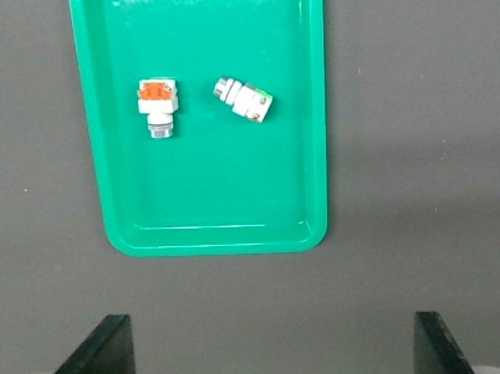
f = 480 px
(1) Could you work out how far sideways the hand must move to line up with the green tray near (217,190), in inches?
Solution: To be in line with the green tray, the fingertips should slide 3.9 inches to the left.
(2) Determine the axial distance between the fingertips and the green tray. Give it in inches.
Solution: Moving straight along its axis, the tool tip reaches the level of the green tray after 16.7 inches.
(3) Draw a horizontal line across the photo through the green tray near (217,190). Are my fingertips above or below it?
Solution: The fingertips appear below the green tray near (217,190) in the photo.
